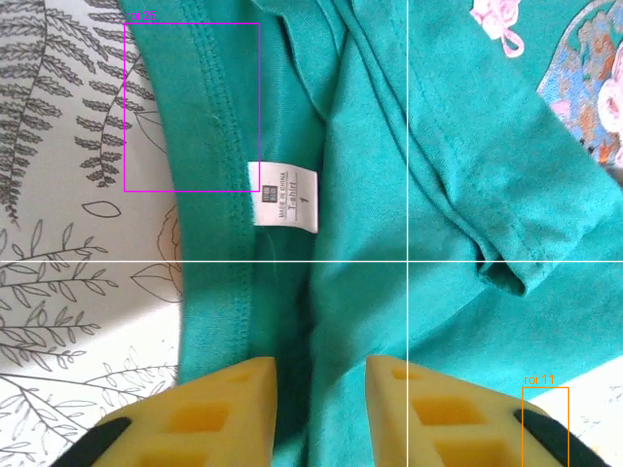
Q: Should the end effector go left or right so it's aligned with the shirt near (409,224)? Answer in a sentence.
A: The shirt near (409,224) lies to the gripper's right.
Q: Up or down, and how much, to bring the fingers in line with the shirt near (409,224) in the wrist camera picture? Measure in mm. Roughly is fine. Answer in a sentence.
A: The TCP, moving up or down in the tool frame to center on the shirt near (409,224), needs to go 17 mm up.
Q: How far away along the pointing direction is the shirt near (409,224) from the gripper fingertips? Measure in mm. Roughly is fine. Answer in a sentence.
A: Projected onto the approach axis, the distance from the fingertips to the shirt near (409,224) comes to 52 mm.
